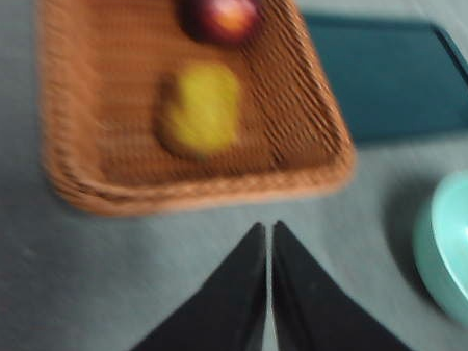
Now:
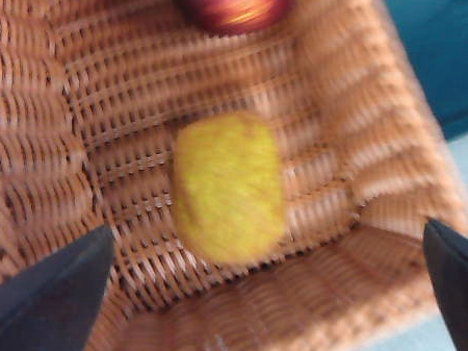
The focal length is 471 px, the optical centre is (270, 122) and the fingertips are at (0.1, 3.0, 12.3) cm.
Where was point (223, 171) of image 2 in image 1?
[209, 83]
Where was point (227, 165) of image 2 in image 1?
[213, 81]
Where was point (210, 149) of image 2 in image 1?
[202, 70]
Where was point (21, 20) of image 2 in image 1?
out of view
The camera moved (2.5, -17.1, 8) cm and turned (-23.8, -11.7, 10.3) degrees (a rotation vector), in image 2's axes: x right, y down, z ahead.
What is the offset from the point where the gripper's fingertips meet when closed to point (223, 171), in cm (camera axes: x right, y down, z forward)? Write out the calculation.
Same point in image 1: (209, 83)
Lens distortion: small
Without the rotation = (209, 83) rotated by (23.8, 11.7, -10.3) degrees = (279, -128)
Parallax in y = -128 - 171 = -299 px
Pixels from centre = -128 - 122 = -250 px
Depth = (focal length * move down - pixels from centre * move ahead) / parallax = (471 * (-17.1) - (-250) * 8) / (-299) = (-8054.1 - (-2000)) / (-299) = -6054.1 / (-299) = 20.2 cm
Right of the camera = (x - centre x) * depth / focal length = (223 - 270) * 20.2 / 471 = -2.0 cm
Down from the camera = (y - centre y) * depth / focal length = (171 - 122) * 20.2 / 471 = 2.1 cm
From the fingertips = (right, down, depth) - fingertips = (-2.0, 2.1, 20.2) - (0.1, 3.0, 12.3) = (-2.1, -0.9, 7.9) cm
Would closing now pinch that exact spot? no
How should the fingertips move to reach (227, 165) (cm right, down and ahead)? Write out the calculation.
Same point in image 1: (213, 81)
Lens distortion: small
Without the rotation = (213, 81) rotated by (23.8, 11.7, -10.3) degrees = (283, -131)
Parallax in y = -131 - 165 = -296 px
Pixels from centre = -131 - 122 = -253 px
Depth = (focal length * move down - pixels from centre * move ahead) / parallax = (471 * (-17.1) - (-253) * 8) / (-296) = (-8054.1 - (-2024)) / (-296) = -6030.1 / (-296) = 20.4 cm
Right of the camera = (x - centre x) * depth / focal length = (227 - 270) * 20.4 / 471 = -1.9 cm
Down from the camera = (y - centre y) * depth / focal length = (165 - 122) * 20.4 / 471 = 1.9 cm
From the fingertips = (right, down, depth) - fingertips = (-1.9, 1.9, 20.4) - (0.1, 3.0, 12.3) = (-2.0, -1.1, 8.1) cm
Would closing now pinch that exact spot? no
